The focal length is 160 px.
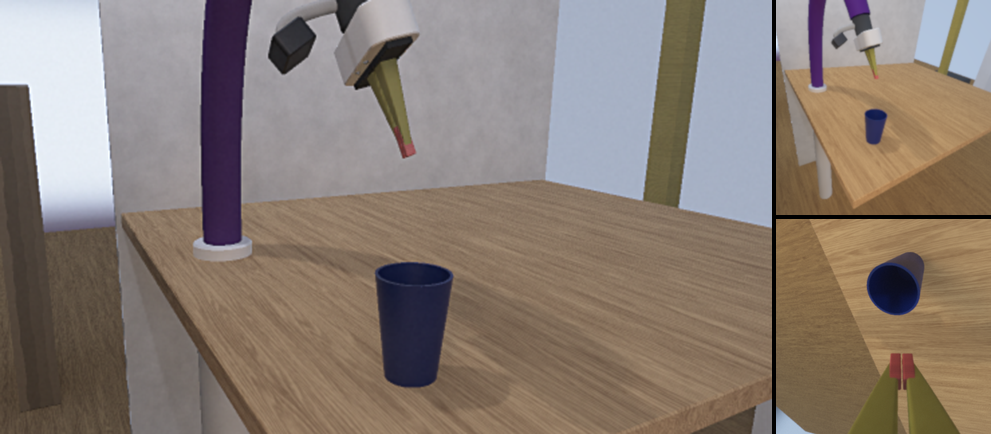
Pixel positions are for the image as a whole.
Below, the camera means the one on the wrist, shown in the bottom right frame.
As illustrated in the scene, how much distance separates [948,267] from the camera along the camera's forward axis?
0.265 metres

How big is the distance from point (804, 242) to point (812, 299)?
52.4 centimetres

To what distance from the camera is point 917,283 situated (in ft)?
0.639

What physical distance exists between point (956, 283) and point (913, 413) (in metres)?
0.256

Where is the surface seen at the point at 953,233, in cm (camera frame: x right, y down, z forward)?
(10.3, -13.6, 23.6)

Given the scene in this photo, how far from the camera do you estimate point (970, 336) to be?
1.062ft

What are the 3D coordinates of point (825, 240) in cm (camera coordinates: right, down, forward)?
(-10.4, -15.8, 31.6)

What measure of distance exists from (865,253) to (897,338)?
0.195 metres

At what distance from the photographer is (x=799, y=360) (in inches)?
99.68

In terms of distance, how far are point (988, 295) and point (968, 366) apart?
18.1 centimetres

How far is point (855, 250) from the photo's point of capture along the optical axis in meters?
0.306

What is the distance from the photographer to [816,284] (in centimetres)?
155.1

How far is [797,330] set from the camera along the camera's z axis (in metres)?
2.091

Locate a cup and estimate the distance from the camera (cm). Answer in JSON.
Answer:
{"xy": [896, 284], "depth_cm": 28.2}

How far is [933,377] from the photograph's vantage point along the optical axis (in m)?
0.435
